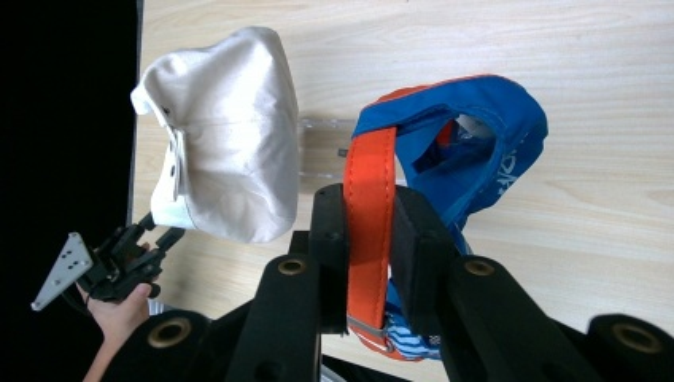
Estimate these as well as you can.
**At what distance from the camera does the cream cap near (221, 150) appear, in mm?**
272

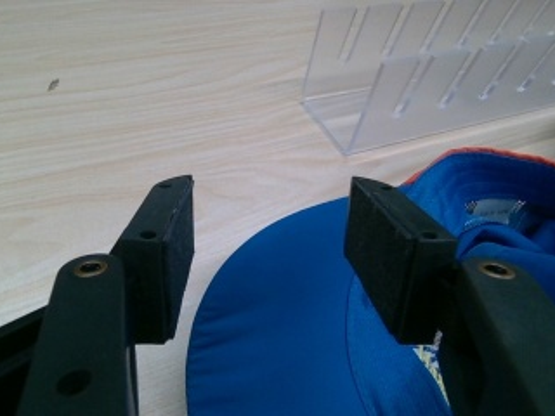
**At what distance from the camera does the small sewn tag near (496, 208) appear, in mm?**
223

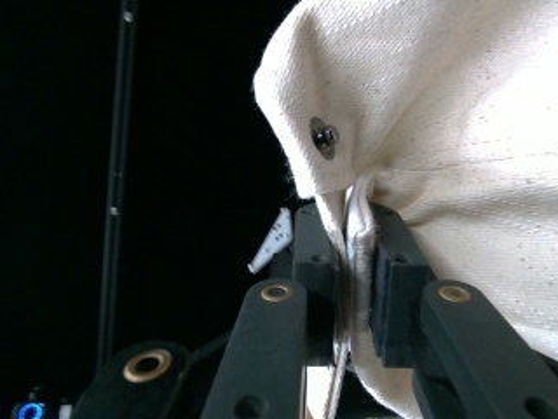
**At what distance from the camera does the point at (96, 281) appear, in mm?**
1144

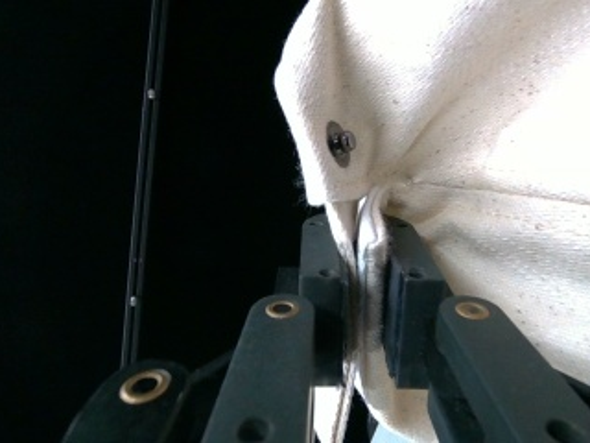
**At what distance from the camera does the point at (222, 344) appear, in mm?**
1109

